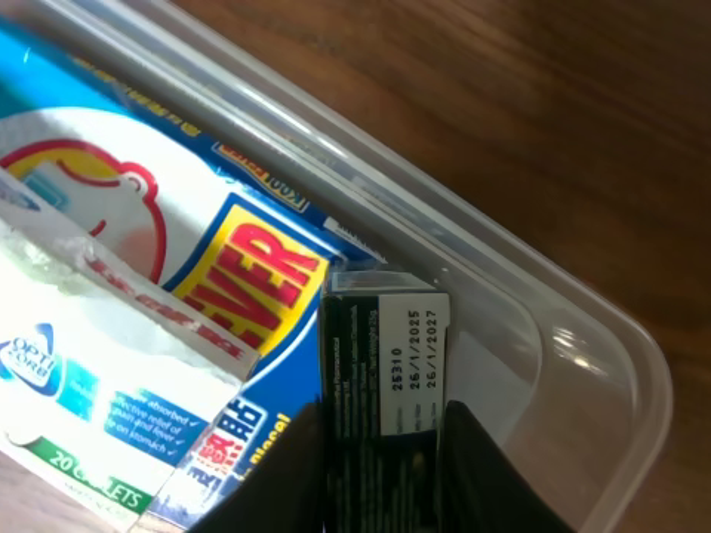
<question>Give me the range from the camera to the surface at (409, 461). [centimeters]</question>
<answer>8.1 cm.</answer>
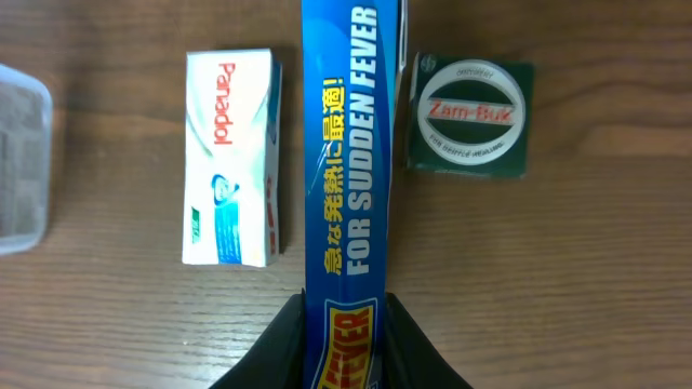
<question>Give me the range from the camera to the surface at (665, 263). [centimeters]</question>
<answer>20.2 cm.</answer>
